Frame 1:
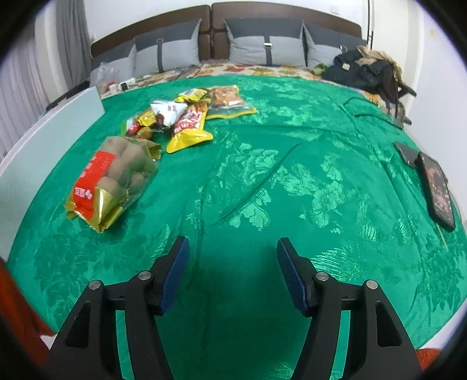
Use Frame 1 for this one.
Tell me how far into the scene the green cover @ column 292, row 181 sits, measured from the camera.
About 18 centimeters

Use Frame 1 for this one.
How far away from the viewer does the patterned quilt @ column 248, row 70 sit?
About 85 centimeters

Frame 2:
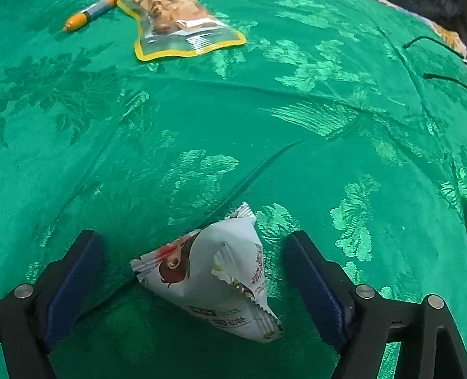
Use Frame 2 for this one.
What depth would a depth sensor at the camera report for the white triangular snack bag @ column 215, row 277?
About 8 centimeters

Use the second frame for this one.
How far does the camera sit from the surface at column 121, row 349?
About 9 centimeters

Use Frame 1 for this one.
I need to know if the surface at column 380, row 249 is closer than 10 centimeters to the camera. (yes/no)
No

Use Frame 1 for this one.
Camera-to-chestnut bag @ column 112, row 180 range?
About 14 centimeters

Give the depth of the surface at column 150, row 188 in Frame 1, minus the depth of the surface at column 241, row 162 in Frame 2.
4 centimeters

